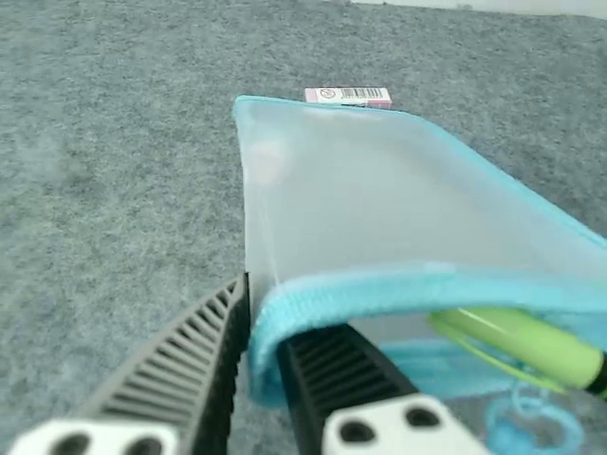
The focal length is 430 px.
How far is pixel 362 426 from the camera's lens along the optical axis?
74 mm

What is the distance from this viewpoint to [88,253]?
0.668ft

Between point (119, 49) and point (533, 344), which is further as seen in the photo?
point (119, 49)

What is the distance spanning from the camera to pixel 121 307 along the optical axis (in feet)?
0.629

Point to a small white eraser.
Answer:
(347, 97)

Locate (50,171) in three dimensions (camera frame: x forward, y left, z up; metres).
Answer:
(0.219, 0.125, 0.029)

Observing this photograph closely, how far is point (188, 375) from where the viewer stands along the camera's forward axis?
0.089 meters

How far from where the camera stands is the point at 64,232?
0.675ft

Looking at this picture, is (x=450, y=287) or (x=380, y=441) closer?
(x=380, y=441)

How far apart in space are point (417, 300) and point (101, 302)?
148mm

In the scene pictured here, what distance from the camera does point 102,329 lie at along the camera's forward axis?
0.610 ft

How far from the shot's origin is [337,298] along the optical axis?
0.099 metres

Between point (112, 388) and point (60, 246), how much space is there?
140mm

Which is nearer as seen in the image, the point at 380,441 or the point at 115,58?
the point at 380,441

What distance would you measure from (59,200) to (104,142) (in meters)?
0.045

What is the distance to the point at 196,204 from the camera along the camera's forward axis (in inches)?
8.99

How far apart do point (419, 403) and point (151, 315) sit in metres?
0.144

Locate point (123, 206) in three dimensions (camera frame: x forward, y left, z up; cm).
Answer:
(22.1, 8.9, 1.1)
